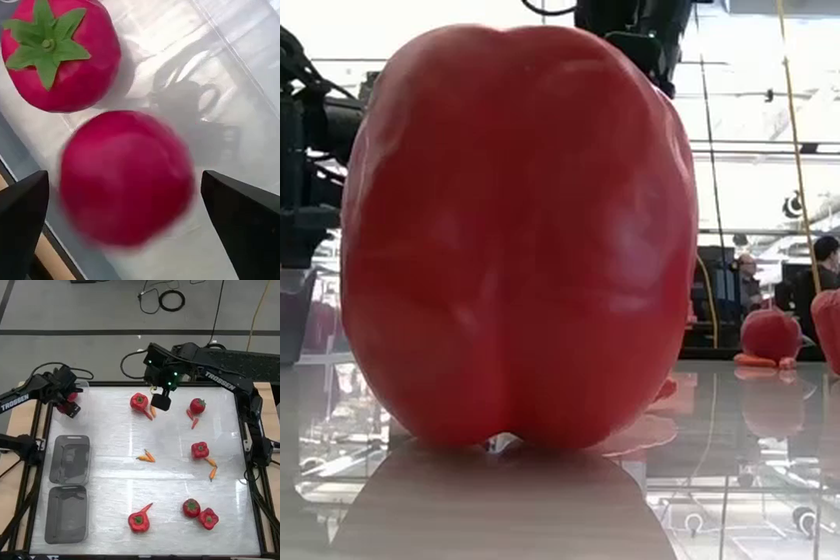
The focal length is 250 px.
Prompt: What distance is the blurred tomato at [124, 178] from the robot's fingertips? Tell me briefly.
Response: The blurred tomato at [124, 178] is located 1.1 cm from the end effector's fingertips.

